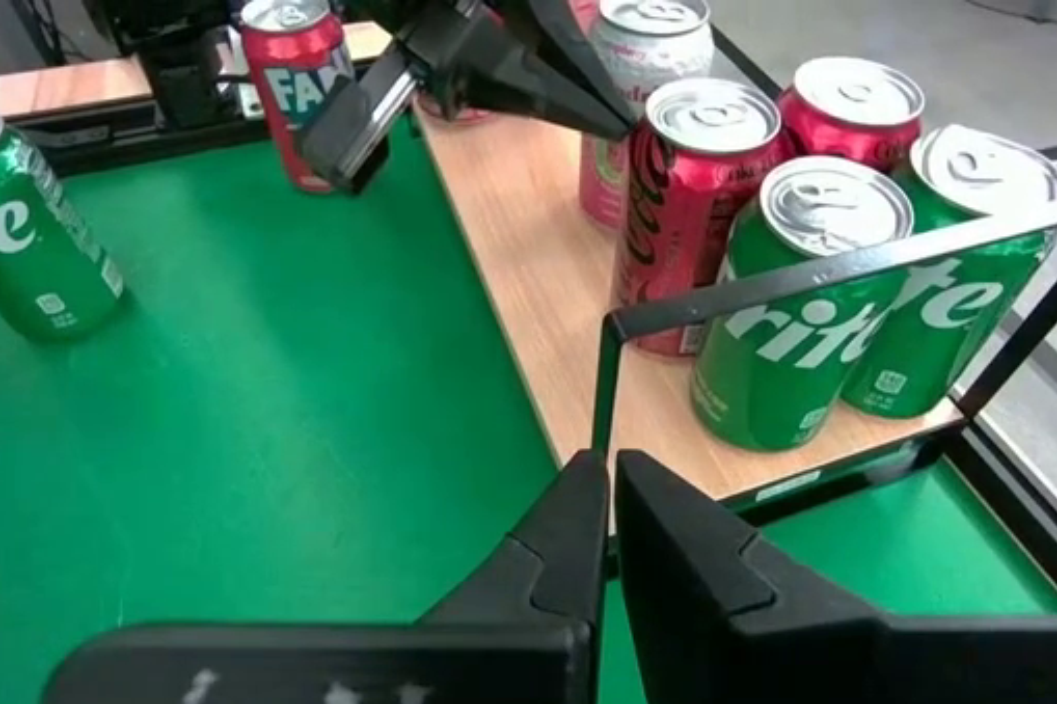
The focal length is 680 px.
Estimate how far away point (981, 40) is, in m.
2.40
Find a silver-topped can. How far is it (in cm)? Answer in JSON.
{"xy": [653, 42], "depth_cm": 31.7}
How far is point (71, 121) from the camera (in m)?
0.52
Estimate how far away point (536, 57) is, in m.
0.26
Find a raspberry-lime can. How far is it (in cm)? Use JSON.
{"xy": [850, 102], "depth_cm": 27.8}
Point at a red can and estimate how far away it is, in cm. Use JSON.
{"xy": [709, 146], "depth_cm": 25.5}
